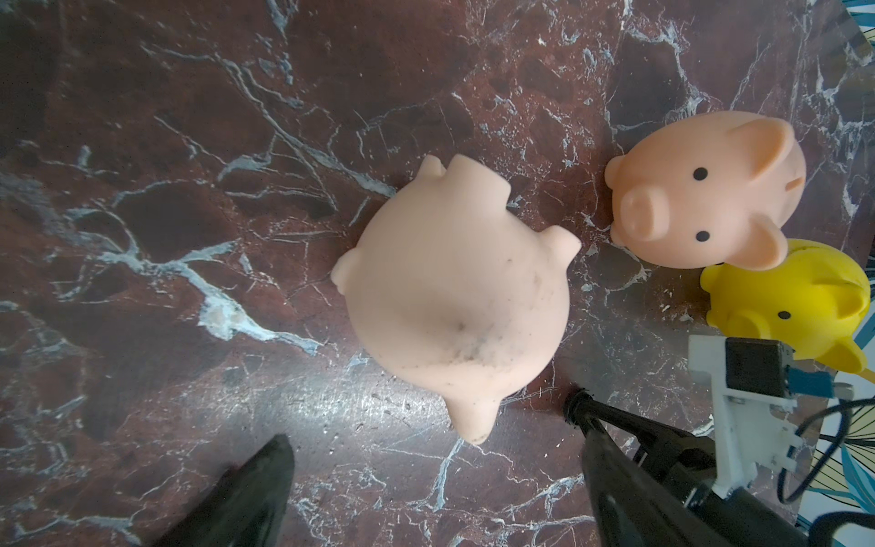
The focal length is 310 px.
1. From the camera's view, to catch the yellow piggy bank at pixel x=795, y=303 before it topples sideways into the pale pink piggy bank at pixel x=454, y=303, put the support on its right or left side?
left
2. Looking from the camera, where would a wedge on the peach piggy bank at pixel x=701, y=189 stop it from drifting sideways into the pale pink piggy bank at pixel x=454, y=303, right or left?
left
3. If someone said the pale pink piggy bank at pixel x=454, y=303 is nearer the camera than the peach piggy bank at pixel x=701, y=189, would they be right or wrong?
right
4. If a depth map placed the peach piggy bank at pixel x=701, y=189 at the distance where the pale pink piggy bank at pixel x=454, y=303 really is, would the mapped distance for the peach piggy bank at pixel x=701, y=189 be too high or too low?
too low
